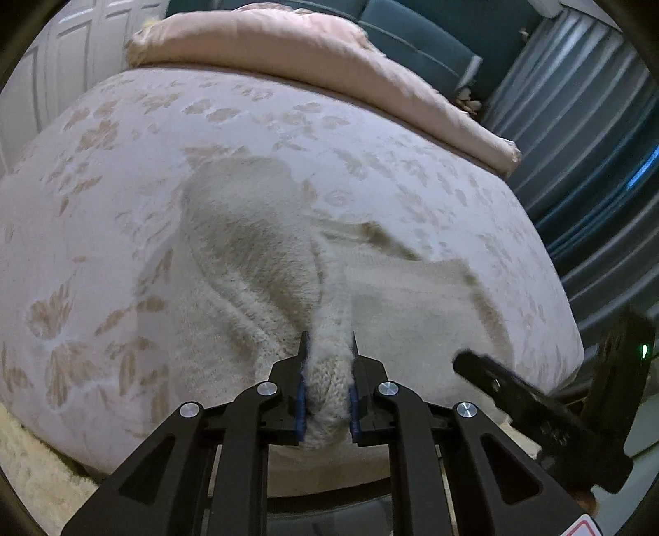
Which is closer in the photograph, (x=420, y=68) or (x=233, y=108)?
(x=233, y=108)

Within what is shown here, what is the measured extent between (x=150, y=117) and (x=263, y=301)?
18.08 inches

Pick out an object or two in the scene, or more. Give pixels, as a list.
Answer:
- pink folded duvet (288, 50)
- bed (103, 173)
- cream knitted garment (264, 256)
- pale rug (29, 466)

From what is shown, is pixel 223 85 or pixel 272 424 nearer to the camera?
pixel 272 424

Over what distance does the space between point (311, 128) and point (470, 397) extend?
1.779 ft

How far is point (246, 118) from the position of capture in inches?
15.90

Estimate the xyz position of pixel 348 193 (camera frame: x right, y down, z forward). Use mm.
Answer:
(27, -131, 387)

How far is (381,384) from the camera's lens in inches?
3.10

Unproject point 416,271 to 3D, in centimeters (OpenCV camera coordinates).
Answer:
(11.0, -0.6, 31.4)

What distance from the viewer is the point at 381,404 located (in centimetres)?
7.3

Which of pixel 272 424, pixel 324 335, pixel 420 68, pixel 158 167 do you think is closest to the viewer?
pixel 272 424

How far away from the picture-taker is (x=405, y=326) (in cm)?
24.8

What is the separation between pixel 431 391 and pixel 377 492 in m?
0.120

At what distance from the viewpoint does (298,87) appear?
1.977 feet

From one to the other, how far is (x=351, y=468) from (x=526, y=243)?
0.902m

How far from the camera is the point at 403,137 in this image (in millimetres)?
668

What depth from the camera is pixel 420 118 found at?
0.764m

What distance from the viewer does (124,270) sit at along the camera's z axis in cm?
19.0
